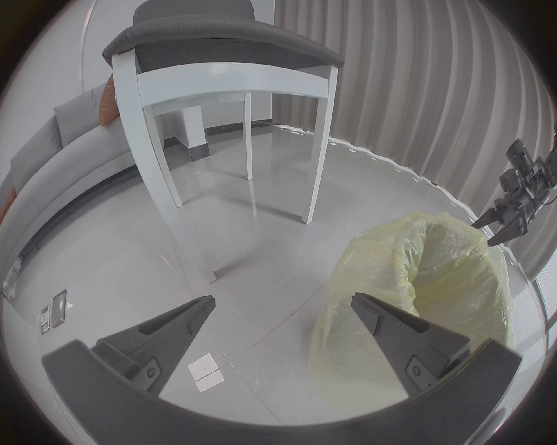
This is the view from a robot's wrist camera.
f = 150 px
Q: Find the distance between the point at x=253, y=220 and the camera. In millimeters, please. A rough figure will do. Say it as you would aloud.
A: four hundred eighty-eight millimetres
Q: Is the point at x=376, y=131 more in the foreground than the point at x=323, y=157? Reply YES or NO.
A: NO
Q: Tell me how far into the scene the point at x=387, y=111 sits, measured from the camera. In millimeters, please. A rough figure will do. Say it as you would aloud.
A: eight hundred thirty-five millimetres
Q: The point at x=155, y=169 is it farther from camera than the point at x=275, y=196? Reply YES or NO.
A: NO
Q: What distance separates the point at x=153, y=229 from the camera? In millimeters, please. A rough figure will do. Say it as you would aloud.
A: four hundred thirty-seven millimetres
